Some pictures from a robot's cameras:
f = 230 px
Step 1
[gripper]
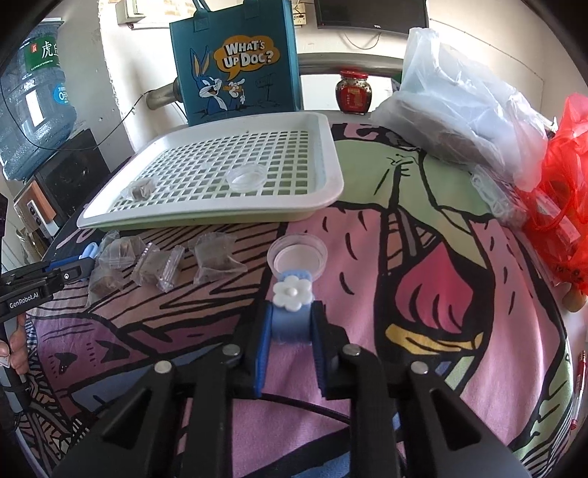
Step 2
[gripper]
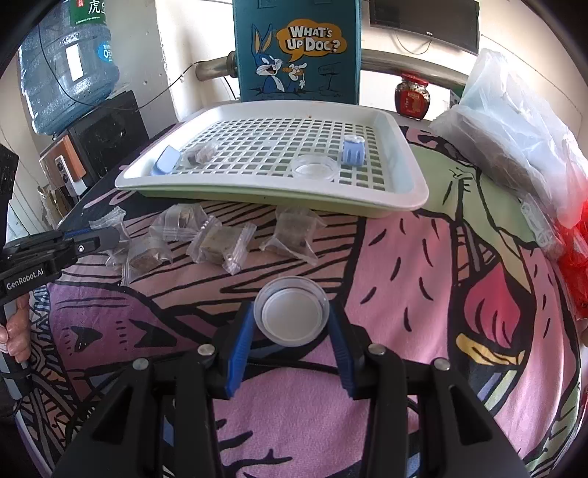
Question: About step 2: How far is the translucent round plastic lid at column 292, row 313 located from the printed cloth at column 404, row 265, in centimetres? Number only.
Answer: 8.6

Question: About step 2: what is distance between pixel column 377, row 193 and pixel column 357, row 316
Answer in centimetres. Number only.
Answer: 8.2

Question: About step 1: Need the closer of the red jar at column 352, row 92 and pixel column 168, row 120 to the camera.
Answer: red jar at column 352, row 92

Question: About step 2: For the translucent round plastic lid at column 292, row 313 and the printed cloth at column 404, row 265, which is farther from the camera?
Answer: printed cloth

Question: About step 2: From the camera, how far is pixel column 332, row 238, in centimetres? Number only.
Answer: 16.6

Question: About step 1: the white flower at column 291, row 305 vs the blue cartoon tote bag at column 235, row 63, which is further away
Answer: blue cartoon tote bag

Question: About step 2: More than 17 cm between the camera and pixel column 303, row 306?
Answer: Nope

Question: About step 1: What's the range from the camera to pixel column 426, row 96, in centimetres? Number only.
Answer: 25.8

